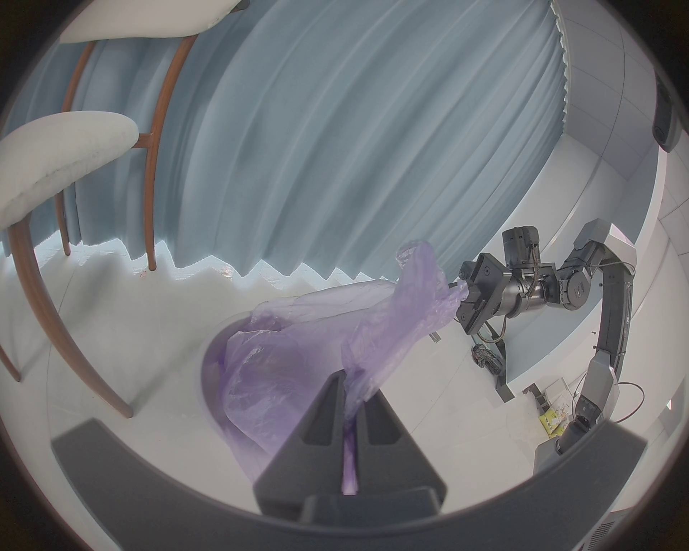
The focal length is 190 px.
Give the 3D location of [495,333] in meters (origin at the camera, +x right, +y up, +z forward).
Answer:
(1.728, -0.649, 1.714)

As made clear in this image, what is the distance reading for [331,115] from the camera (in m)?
0.43

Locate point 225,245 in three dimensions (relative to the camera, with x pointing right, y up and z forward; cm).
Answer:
(-37.8, 9.7, 53.1)

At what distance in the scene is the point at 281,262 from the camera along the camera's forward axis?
0.68m

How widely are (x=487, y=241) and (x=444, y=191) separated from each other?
1348 mm

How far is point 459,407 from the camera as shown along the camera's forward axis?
0.68m

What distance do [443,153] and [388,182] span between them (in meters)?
0.32

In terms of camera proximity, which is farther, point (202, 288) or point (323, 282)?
point (323, 282)

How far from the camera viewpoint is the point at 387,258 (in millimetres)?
1054

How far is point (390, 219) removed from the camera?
2.637 ft

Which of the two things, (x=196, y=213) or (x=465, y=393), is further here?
(x=465, y=393)

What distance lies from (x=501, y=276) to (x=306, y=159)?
1.839 feet

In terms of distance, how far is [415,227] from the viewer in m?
0.97

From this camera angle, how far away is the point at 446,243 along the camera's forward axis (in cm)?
128.0

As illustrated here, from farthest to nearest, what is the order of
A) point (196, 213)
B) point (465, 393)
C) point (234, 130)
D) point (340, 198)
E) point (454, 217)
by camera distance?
point (454, 217)
point (465, 393)
point (340, 198)
point (196, 213)
point (234, 130)

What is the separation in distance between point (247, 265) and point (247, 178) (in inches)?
11.21

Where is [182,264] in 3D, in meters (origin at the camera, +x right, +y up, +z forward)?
(-0.520, 0.039, 0.481)

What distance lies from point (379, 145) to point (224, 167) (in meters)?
0.49

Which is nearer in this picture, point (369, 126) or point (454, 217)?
point (369, 126)

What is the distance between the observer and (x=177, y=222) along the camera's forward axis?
1.255 ft

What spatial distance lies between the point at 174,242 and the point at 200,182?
0.19m

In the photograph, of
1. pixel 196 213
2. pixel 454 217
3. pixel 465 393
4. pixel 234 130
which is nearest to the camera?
pixel 234 130

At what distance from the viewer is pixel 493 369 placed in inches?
42.77
